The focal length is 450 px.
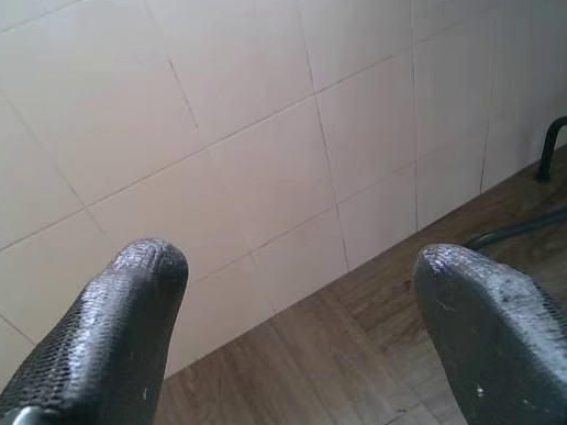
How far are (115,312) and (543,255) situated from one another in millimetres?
1063

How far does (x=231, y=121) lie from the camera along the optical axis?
2.170ft

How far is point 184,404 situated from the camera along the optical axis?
2.959 ft

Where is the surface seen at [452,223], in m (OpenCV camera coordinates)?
(0.410, 0.028, 1.103)

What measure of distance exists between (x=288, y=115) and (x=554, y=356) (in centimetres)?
66.6

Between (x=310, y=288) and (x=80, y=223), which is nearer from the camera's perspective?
(x=80, y=223)

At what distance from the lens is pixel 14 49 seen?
1.574ft

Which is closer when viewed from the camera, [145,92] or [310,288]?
[145,92]

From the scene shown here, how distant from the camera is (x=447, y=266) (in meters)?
0.09

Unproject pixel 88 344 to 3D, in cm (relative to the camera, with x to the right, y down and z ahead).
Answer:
(-2.7, 1.8, 6.1)

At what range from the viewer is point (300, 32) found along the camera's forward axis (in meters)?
0.63

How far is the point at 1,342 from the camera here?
2.251ft

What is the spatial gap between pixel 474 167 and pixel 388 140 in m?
0.31

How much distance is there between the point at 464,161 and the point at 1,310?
0.94 metres

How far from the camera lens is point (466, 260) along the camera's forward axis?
0.09 meters

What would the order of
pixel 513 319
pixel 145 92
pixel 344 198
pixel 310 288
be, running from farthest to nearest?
pixel 310 288 → pixel 344 198 → pixel 145 92 → pixel 513 319

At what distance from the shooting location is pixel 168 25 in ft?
1.78

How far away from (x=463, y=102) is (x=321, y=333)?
553 mm

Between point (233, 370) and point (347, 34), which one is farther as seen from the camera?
point (233, 370)

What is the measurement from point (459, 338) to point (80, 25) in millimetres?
542

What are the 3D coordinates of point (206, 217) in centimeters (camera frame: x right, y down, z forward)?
(-13.0, 1.0, 74.1)

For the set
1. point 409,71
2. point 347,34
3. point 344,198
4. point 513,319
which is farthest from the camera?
point 344,198

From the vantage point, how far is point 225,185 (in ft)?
2.38
